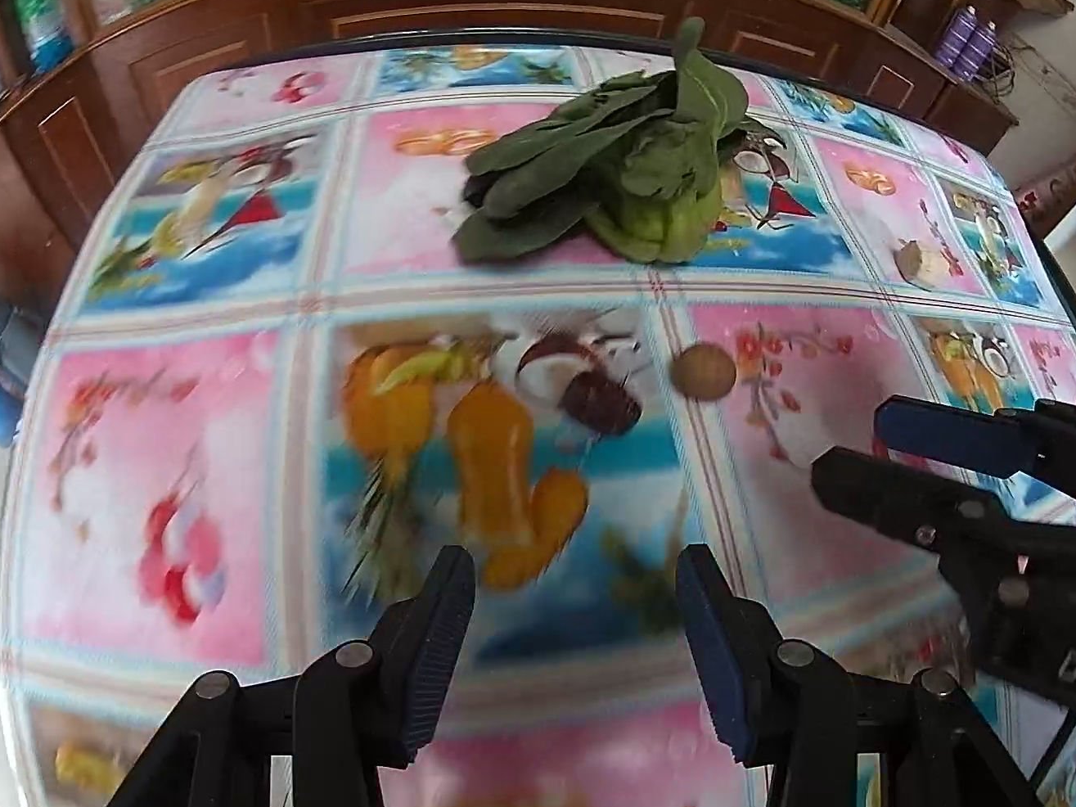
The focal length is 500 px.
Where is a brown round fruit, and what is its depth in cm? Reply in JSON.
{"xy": [701, 371], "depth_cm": 17.4}
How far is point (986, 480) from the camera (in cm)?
19.2
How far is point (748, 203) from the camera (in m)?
0.25
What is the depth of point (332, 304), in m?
0.18
